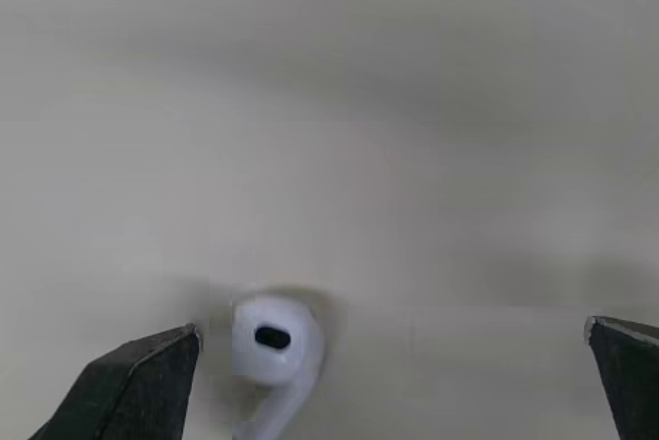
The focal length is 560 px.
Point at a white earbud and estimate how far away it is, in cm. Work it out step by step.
Location: (279, 339)
Opposite edges: (278, 296), (278, 436)
Apparent span = 436 - 296 = 140 px
Actual span: about 3.0 cm
Depth = focal length * actual span / apparent span = 560 * 3.0 / 140 = 12.0 cm
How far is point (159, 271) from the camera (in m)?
0.11
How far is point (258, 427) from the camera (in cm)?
11.6
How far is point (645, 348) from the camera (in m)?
0.08
